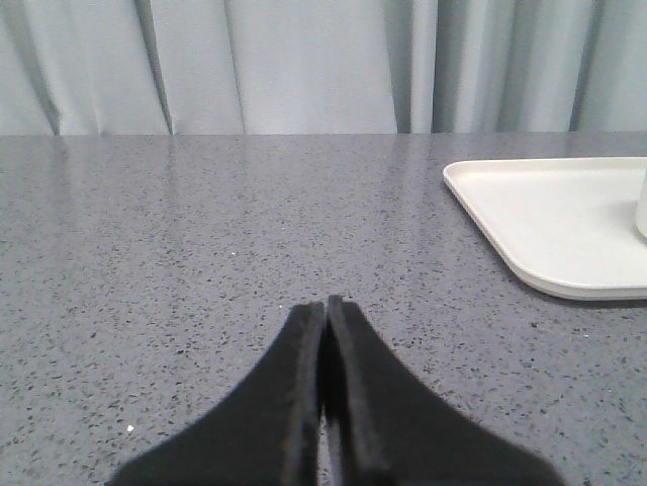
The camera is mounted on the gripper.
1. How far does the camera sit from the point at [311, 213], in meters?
Its depth is about 0.384 meters.
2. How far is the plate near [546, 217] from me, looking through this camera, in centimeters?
Roughly 36.8 centimeters.
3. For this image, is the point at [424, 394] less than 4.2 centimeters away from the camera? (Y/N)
N.
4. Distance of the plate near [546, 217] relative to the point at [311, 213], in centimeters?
17.4 centimeters or so.
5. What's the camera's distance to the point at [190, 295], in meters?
Maybe 0.279 meters.
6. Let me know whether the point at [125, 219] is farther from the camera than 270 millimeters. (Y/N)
Y.
